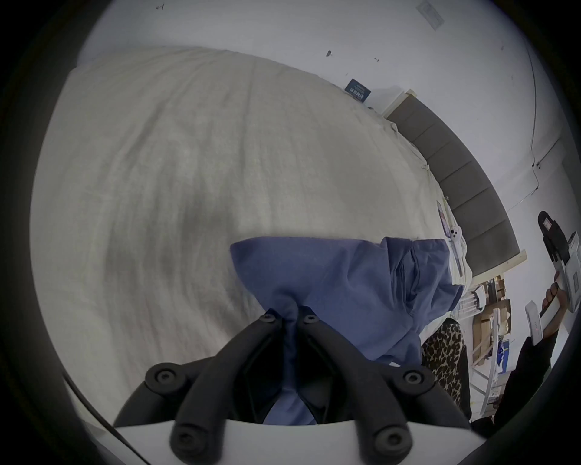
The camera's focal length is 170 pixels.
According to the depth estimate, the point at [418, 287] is 0.200 m from the camera.
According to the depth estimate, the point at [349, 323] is 0.147 m from the camera.
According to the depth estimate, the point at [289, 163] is 0.208 m from the camera.
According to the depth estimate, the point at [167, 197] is 0.121 m from the camera.
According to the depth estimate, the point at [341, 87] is 0.789 m from the camera.
